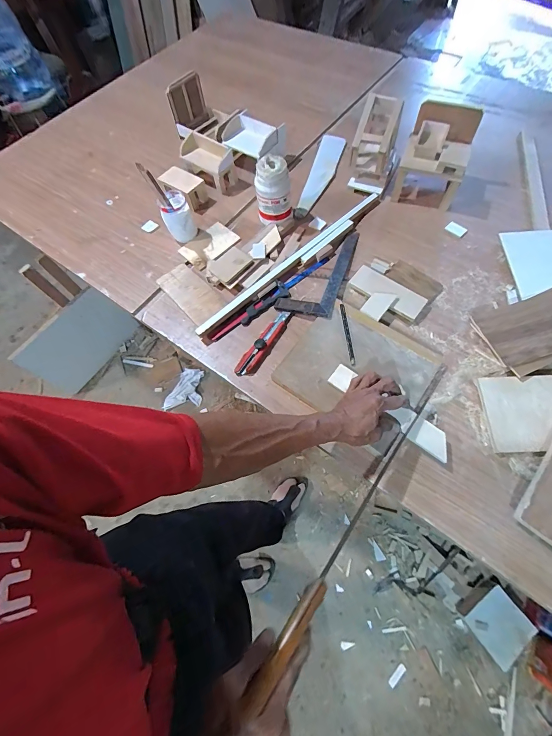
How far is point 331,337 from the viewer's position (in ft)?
1.98

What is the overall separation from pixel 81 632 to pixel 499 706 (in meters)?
1.30

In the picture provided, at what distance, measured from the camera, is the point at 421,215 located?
2.422 feet

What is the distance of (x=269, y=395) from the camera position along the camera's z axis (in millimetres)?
598

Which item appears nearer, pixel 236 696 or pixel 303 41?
pixel 236 696

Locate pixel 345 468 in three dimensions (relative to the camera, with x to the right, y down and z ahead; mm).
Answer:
(256, 361, 1213)

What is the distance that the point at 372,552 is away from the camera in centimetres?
111.3

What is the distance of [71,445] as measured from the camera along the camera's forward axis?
8.91 inches

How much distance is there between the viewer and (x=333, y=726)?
982mm

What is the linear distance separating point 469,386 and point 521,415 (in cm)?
8.5

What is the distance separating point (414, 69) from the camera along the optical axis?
0.97 m

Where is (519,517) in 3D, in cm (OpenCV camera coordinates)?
(34.3, 20.9, 46.5)

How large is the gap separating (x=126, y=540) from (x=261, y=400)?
295mm

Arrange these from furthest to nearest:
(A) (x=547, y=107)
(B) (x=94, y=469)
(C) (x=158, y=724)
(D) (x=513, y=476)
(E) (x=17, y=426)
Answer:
(A) (x=547, y=107)
(D) (x=513, y=476)
(C) (x=158, y=724)
(B) (x=94, y=469)
(E) (x=17, y=426)

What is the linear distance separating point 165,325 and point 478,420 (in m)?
0.60

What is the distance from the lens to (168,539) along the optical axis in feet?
1.78

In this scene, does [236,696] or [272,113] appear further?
[272,113]

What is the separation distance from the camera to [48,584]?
21.2 cm

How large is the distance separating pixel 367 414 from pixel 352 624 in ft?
3.05

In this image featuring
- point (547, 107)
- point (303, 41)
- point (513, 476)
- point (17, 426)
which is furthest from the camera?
point (303, 41)

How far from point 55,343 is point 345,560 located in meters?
1.34

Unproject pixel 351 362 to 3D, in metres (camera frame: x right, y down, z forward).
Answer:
(0.135, -0.011, 0.584)

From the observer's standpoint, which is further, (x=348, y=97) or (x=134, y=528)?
(x=348, y=97)
